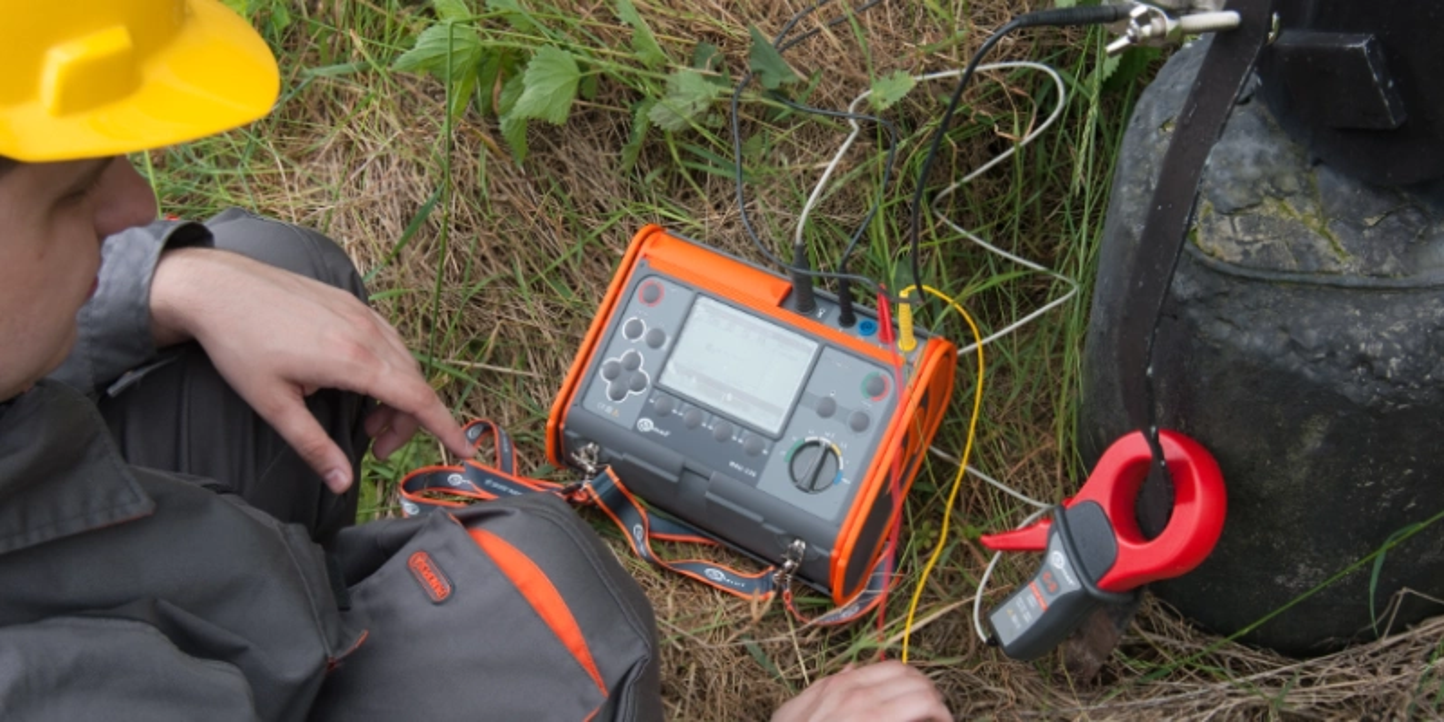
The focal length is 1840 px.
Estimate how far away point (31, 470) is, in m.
1.065
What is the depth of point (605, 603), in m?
1.256
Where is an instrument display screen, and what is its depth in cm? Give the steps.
Position in the image: (739, 365)
Opposite edges: (677, 340), (798, 388)
Span in pixels = sqrt((798 - 677)**2 + (388 - 340)**2) = 130 px
True span ~ 10.5 cm
Depth = focal length * true span / span in pixels = 1840 * 10.5 / 130 = 148.6 cm
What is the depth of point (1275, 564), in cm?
130.8
